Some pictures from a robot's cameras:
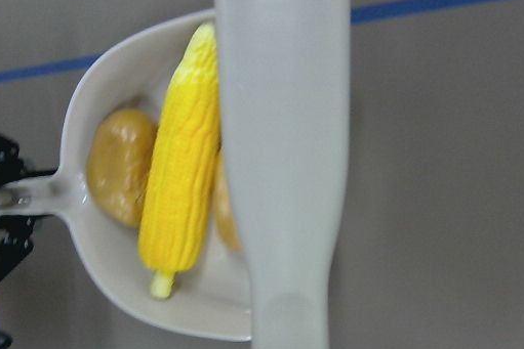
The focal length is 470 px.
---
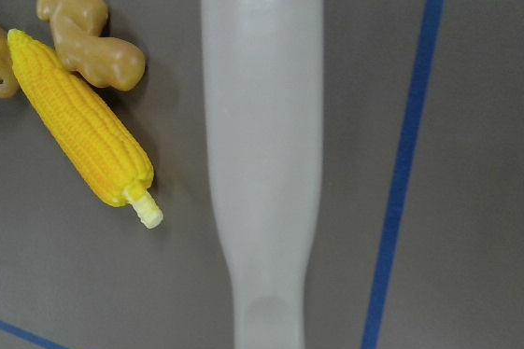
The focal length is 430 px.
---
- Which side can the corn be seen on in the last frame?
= left
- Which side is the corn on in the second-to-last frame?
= left
